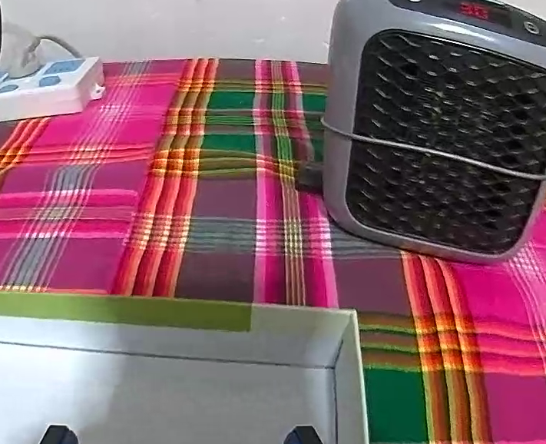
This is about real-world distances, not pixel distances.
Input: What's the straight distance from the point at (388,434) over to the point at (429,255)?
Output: 10.6 centimeters.
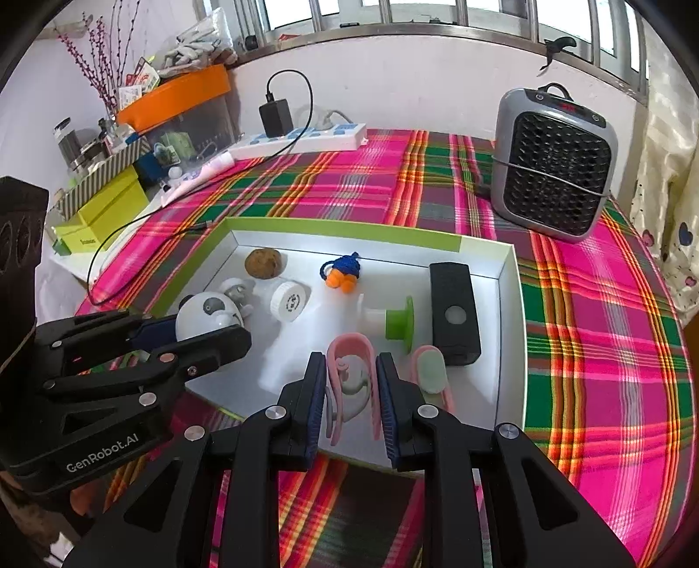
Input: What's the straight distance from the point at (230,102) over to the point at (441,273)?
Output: 65.8 centimeters.
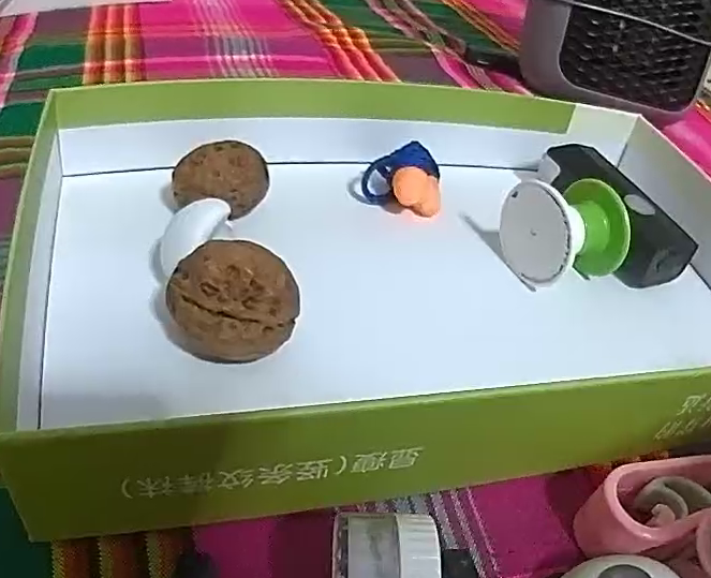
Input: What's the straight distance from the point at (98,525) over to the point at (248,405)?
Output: 4.8 centimeters.
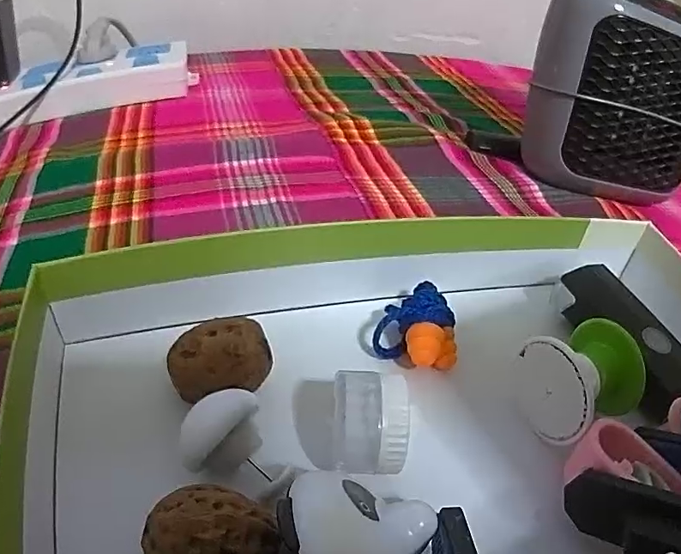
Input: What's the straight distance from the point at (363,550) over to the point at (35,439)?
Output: 9.1 centimeters.
